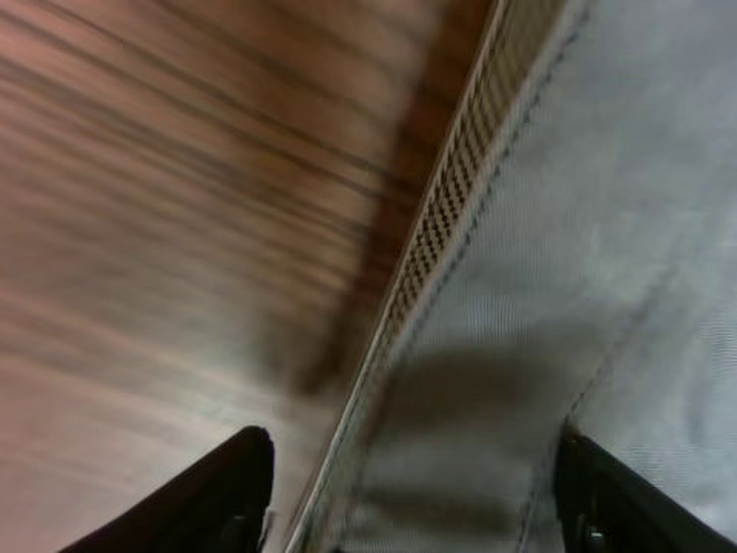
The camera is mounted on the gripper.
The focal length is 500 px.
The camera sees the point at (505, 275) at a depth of 0.096m.
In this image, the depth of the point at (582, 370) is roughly 0.103m.
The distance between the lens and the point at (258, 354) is 0.106m.
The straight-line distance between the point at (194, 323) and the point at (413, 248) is 0.047m.
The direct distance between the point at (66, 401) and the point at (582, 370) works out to 0.109m.
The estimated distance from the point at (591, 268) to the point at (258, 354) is 0.070m.
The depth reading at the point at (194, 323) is 0.104m.
